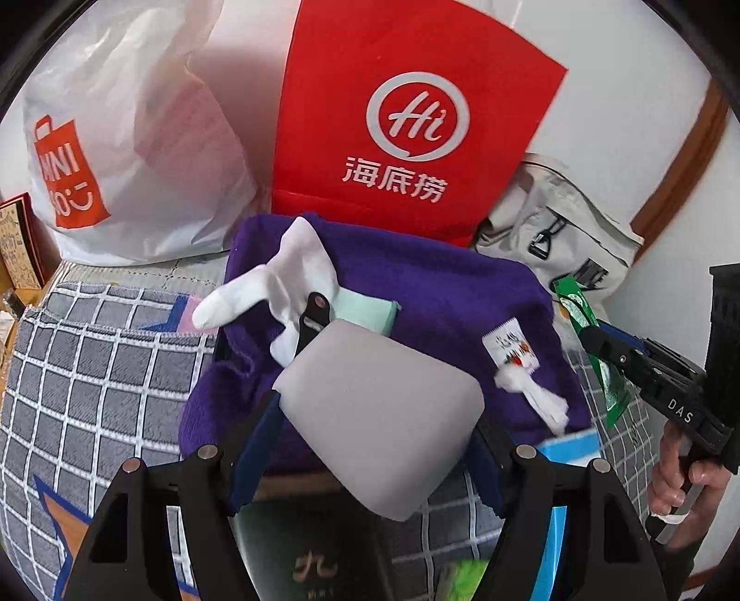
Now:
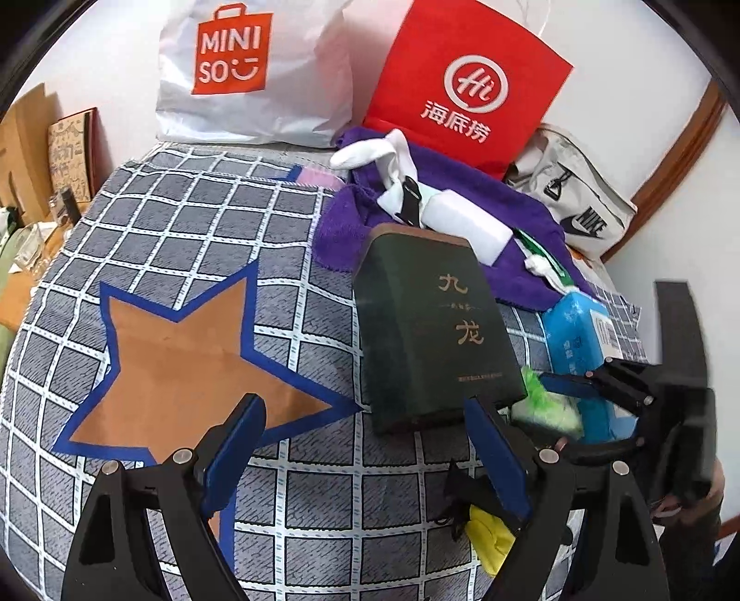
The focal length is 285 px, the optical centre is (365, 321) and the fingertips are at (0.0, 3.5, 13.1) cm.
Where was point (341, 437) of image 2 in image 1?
out of view
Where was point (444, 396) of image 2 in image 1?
out of view
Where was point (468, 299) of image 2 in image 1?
[335, 583]
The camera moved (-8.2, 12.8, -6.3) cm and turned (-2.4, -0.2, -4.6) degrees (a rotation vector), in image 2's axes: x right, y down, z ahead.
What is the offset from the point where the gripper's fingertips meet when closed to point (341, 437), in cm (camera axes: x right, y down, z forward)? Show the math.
Same point in image 1: out of view, so can't triangulate
Depth by eye ~ 15.5 cm
Right of the camera ~ -1.4 cm
Down from the camera ~ 6.7 cm
From the fingertips = (right, down, depth) - fingertips = (-1.4, 6.7, 15.5) - (0.0, 3.5, 13.1) = (-1.4, 3.2, 2.4) cm
Is that point where the fingertips would close? no
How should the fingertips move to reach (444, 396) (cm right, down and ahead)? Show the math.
Same point in image 1: out of view, so can't triangulate
Depth by eye ~ 12.2 cm
Right of the camera ~ 3.5 cm
Down from the camera ~ 3.4 cm
From the fingertips = (right, down, depth) - fingertips = (3.5, 3.4, 12.2) - (0.0, 3.5, 13.1) = (3.5, -0.1, -0.9) cm
Is that point where the fingertips would close? maybe
